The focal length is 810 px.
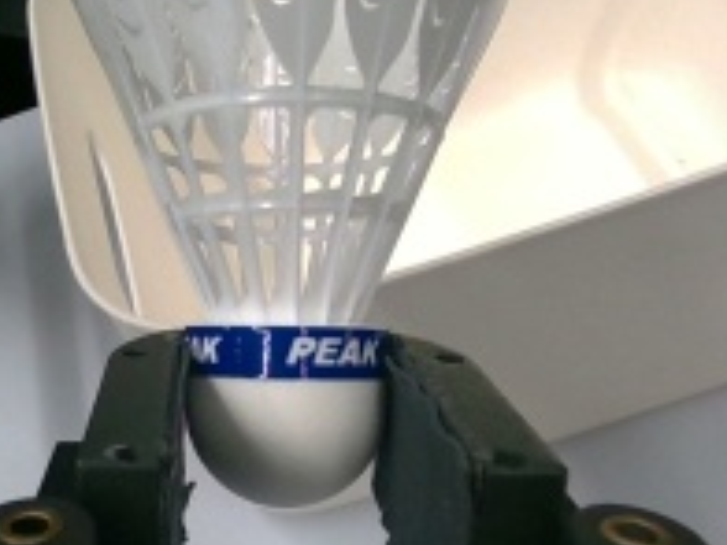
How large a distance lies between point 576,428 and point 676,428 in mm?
43

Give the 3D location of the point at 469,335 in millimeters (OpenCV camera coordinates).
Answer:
(26, 16, 213)

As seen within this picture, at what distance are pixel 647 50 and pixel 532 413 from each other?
0.639ft

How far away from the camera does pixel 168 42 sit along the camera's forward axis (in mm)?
83

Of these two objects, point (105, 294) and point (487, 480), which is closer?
point (487, 480)

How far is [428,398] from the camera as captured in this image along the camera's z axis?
0.282ft

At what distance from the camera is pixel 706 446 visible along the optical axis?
12.13 inches

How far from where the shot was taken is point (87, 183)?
23.6 cm

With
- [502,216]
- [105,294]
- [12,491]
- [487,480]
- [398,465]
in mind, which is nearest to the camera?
[487,480]

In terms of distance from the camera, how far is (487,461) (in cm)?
7.3

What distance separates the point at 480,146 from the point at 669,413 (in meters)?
0.14

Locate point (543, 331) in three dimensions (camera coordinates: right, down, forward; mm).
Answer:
(46, 16, 225)

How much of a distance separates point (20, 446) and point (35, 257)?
104 millimetres

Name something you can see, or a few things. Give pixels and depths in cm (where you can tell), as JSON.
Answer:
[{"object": "bin", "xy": [639, 172]}, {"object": "shuttlecock", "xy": [287, 172], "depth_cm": 8.5}]

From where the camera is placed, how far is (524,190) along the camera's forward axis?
1.234ft

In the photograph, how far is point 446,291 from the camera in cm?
19.2

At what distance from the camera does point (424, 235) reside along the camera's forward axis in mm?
366

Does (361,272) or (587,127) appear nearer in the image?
(361,272)
